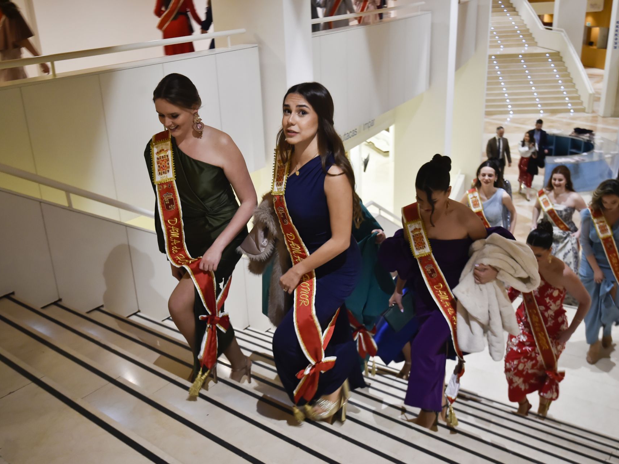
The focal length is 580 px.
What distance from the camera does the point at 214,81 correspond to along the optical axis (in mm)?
5207

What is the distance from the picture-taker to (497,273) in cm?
305

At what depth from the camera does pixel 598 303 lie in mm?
5704

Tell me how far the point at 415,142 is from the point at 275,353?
8.74 metres

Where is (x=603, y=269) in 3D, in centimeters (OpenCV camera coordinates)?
(281, 35, 554)

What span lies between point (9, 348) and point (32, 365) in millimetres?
255

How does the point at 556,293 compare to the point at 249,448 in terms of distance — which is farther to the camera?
the point at 556,293

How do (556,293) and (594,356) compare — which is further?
(594,356)

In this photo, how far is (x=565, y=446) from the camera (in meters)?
3.75

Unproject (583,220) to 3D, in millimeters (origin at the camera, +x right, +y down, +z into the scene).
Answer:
(2567, -104, 5454)

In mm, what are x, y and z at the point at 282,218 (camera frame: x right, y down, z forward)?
(-127, -66, 2706)

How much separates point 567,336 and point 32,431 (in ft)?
11.3

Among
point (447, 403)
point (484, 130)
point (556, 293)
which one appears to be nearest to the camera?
point (447, 403)

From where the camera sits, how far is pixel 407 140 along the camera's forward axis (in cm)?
1110

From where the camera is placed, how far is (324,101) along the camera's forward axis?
2542 millimetres

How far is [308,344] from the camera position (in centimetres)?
270

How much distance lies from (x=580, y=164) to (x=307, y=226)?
1072 centimetres

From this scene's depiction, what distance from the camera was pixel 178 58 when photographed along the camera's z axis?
4907 mm

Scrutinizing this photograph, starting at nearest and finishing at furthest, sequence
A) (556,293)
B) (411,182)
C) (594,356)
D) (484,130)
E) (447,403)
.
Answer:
(447,403) < (556,293) < (594,356) < (411,182) < (484,130)

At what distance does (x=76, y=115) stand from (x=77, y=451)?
8.81 feet

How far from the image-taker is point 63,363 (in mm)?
3105

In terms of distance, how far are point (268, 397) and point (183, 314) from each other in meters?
0.68

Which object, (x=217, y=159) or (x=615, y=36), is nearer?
(x=217, y=159)
